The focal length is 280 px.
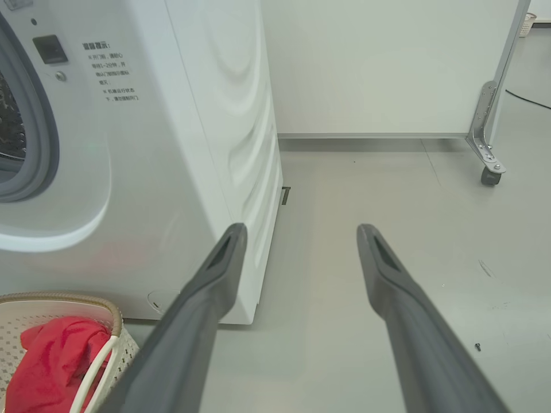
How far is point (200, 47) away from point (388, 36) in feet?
2.08

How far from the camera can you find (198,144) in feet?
1.00

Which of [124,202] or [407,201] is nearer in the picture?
[124,202]

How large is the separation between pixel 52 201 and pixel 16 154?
136 mm

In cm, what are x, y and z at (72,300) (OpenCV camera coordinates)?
(-33.0, 15.2, 44.2)

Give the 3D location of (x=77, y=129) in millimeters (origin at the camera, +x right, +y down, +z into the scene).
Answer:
(-205, -79, 294)

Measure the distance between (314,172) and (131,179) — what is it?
2.269ft

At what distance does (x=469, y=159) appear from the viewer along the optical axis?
880 millimetres

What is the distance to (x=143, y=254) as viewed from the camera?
38.7cm

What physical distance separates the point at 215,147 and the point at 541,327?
63.1 cm

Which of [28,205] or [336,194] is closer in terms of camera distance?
[28,205]

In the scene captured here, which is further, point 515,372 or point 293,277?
point 293,277

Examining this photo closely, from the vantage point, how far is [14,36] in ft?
0.80

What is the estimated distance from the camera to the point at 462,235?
25.28 inches

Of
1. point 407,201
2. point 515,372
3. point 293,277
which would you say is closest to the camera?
point 515,372

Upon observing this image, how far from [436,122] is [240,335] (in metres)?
0.83

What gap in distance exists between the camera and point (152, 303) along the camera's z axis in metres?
0.48

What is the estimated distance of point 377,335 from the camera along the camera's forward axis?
0.48m

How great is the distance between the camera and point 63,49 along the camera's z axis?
24.5 cm

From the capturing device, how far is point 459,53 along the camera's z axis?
0.74 metres

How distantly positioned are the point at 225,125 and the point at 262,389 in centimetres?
41.6

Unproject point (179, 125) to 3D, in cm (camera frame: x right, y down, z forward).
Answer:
(-9.2, -7.6, 26.9)

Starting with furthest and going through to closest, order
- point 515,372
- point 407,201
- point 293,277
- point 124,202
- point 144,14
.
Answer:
point 407,201, point 293,277, point 515,372, point 124,202, point 144,14
